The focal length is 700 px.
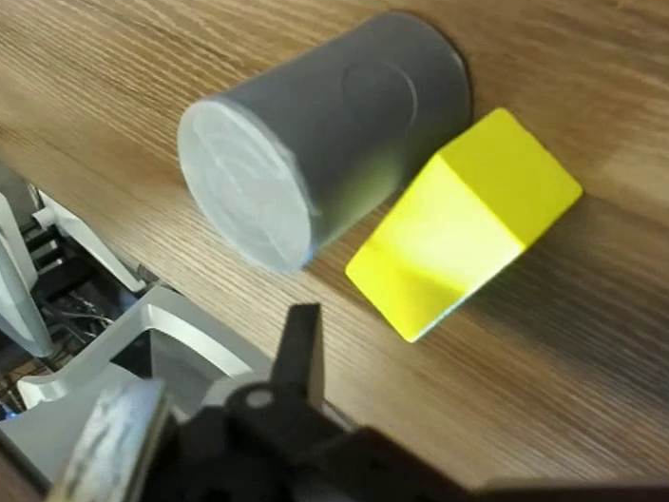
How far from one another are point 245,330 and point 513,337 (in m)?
0.149

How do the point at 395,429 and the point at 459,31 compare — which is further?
the point at 395,429

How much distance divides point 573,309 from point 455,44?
77 millimetres

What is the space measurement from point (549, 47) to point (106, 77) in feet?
0.673

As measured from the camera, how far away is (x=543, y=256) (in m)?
0.184

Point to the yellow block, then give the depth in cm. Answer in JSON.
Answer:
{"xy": [460, 223], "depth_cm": 15.8}

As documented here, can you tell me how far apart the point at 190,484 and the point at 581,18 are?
12.0cm

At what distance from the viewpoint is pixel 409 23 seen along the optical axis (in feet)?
0.560

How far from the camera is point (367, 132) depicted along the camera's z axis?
0.498 feet

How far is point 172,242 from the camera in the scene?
0.330m

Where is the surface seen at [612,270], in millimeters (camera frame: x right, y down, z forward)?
(70, 5, 171)

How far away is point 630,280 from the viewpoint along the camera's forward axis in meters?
0.169

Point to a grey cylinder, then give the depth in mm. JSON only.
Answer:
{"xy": [360, 119], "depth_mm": 151}

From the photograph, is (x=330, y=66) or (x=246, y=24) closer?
(x=330, y=66)

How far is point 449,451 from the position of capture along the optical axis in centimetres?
25.6

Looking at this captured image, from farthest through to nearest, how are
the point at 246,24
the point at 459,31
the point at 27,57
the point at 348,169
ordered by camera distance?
the point at 27,57 > the point at 246,24 > the point at 459,31 > the point at 348,169

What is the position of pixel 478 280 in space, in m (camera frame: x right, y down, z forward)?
(0.034, 0.007, 0.161)

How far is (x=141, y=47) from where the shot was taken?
27.0 cm

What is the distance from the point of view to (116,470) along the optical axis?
99 mm
